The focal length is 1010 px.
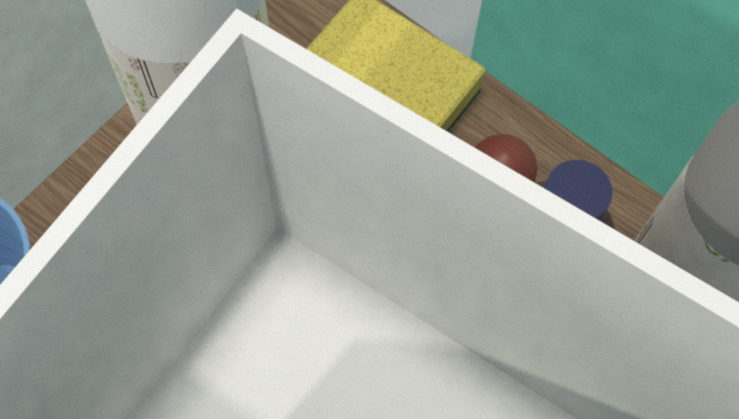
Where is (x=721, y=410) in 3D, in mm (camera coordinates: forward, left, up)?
(451, -156, -89)

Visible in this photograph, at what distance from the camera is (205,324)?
0.601 metres

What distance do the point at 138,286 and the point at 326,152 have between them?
0.109m

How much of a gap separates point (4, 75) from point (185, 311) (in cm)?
58.4

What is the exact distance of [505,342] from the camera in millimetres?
548

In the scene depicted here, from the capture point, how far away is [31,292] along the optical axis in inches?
15.23

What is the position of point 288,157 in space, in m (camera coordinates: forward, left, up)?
(0.513, 0.041, 0.026)

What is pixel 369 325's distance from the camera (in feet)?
1.975

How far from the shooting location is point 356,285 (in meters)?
0.612

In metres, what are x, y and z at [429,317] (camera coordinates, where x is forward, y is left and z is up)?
(0.590, -0.035, -0.063)

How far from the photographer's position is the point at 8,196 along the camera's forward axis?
1.184 metres

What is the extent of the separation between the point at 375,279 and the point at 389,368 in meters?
0.053

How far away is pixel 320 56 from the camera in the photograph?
0.644 m

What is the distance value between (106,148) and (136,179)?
24.7 centimetres

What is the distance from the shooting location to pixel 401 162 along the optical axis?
1.434 feet

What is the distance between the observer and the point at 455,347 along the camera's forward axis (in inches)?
23.51

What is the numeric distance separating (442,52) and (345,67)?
0.063m

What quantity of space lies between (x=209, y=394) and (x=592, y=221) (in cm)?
28.0
